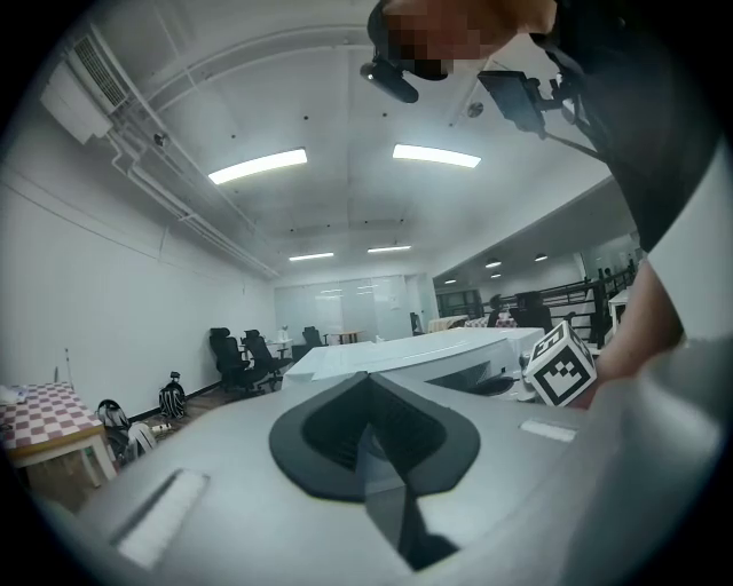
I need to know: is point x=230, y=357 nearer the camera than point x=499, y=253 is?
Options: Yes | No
Yes
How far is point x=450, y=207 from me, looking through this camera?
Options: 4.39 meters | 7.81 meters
4.39 meters
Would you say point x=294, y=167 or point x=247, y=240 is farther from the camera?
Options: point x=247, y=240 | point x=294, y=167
point x=247, y=240
